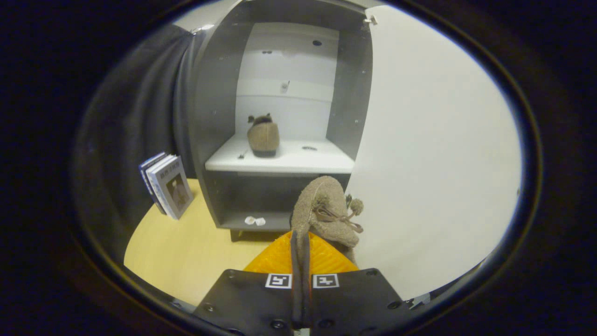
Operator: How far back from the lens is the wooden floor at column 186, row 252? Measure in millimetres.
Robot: 320 mm
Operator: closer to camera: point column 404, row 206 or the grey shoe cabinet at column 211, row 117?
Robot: Point column 404, row 206
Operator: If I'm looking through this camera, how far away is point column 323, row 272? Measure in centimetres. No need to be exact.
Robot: 8 cm
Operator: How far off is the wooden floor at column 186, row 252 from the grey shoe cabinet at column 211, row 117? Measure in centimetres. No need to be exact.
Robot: 47 cm
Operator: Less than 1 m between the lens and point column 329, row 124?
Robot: Yes
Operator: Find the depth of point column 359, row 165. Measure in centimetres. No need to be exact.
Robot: 32 cm
